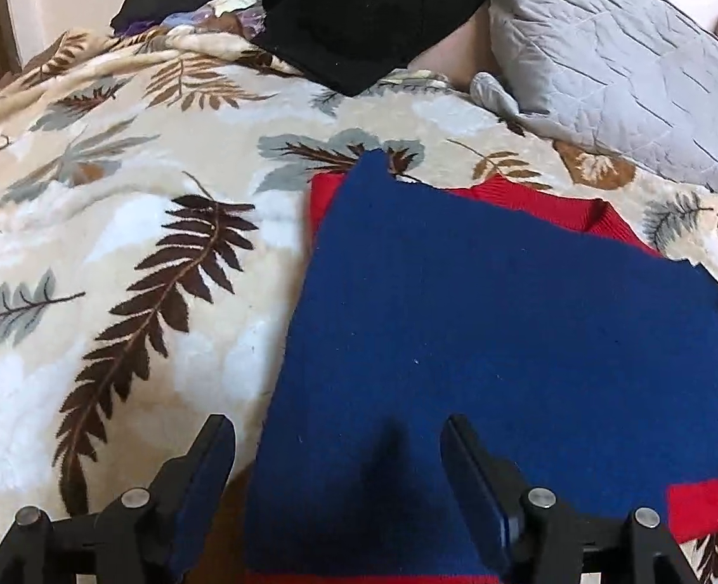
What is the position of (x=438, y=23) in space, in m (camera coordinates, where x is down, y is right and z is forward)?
(-0.382, 0.118, 0.451)

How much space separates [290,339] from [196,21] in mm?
573

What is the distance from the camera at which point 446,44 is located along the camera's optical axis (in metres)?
0.484

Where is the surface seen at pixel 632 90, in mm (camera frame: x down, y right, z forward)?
(-272, 363, 370)

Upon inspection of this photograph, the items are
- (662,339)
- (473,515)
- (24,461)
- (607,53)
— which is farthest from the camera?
(607,53)

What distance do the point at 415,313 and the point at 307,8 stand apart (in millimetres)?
465

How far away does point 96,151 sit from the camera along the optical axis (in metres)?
0.287

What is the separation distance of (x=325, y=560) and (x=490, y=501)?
82 millimetres

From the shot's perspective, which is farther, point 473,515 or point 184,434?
point 184,434

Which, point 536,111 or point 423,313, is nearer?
point 423,313

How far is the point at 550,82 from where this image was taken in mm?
371

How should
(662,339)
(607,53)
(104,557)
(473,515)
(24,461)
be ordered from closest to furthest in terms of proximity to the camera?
(104,557)
(473,515)
(24,461)
(662,339)
(607,53)

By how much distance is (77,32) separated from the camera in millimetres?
398

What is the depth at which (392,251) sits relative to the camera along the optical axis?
8.32 inches

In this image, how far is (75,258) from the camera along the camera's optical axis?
0.202 meters

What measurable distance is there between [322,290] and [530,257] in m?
0.145

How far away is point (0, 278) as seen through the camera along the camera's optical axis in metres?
0.186

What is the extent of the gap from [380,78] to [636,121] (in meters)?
0.344

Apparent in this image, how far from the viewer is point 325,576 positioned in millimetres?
119

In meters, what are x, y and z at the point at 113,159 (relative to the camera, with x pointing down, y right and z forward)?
(-0.121, -0.212, 0.279)

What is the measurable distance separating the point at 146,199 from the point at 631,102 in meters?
0.552

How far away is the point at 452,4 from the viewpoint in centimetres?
43.3
